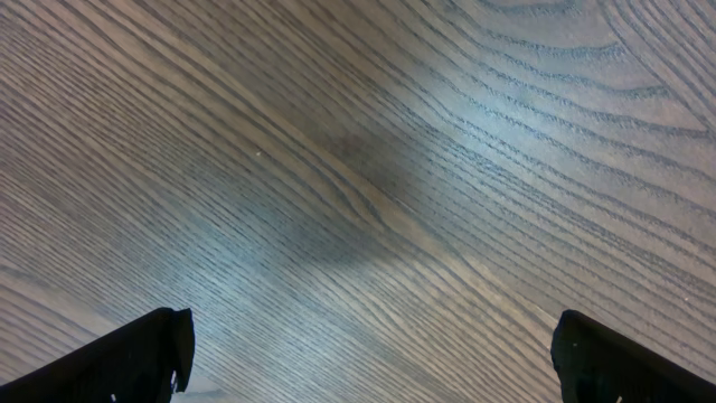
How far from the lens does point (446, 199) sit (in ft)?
0.617

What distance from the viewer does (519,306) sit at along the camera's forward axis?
0.204 m

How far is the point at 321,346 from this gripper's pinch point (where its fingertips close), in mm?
133

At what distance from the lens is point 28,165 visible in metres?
0.189

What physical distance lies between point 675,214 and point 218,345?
0.263 meters

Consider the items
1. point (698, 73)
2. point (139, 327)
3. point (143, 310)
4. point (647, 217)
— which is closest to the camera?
point (139, 327)

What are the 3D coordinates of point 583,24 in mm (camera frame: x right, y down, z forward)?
(102, -81, 164)

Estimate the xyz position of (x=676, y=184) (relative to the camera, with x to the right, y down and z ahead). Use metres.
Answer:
(0.161, -0.009, 0.183)

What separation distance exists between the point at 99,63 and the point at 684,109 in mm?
283

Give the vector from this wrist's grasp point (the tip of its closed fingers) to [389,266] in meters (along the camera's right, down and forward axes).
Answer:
(0.018, 0.002, 0.104)

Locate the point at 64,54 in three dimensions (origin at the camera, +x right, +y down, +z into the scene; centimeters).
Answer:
(-14.3, -7.2, 17.4)

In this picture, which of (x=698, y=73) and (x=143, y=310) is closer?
(x=698, y=73)

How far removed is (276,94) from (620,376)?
16.4cm

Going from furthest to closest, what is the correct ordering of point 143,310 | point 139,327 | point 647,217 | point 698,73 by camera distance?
point 143,310
point 647,217
point 698,73
point 139,327

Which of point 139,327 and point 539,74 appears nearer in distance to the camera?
point 139,327

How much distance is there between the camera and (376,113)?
0.177m

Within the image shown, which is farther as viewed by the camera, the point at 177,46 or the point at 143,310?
the point at 143,310

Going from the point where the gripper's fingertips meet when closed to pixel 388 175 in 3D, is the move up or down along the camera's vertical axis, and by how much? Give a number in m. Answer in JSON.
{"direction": "up", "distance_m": 0.048}

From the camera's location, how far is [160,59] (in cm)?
17.3

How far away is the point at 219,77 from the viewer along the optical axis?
0.573 ft

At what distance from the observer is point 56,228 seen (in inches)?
7.84

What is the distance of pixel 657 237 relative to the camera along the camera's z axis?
19.1 centimetres

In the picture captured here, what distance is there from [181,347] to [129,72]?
145mm

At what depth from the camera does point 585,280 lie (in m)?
0.199

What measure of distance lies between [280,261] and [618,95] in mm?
189

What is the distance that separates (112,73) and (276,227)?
11.0 centimetres

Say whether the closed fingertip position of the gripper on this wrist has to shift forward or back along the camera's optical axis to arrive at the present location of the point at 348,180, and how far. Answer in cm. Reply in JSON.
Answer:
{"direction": "forward", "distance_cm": 9.2}
